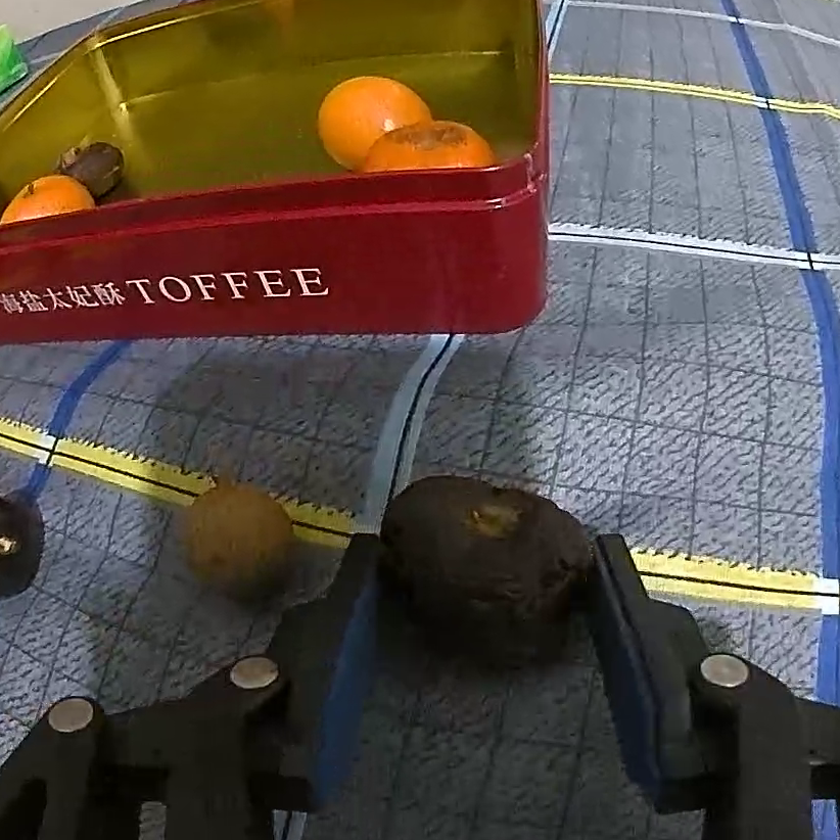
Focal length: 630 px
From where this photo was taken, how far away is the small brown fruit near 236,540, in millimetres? Roughly 116mm
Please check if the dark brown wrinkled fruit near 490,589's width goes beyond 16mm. Yes
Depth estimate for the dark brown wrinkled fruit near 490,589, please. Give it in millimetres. Roughly 101mm
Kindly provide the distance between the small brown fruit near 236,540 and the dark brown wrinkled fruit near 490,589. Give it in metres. Roughly 0.05m
